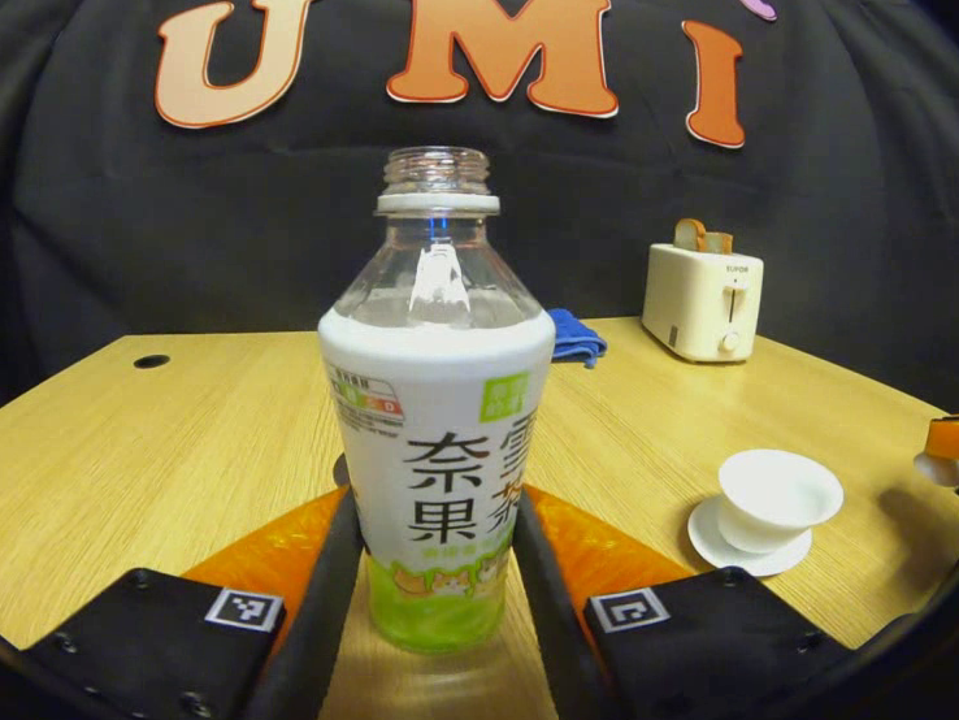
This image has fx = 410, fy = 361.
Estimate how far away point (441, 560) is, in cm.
10.1
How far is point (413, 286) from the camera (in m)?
0.088
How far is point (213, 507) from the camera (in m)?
0.232
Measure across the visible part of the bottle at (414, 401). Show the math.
Actual span ≈ 4.8 cm
Edge pixels: (339, 416), (545, 377)
Apparent span = sqrt((545 - 339)^2 + (416 - 377)^2) = 210 px
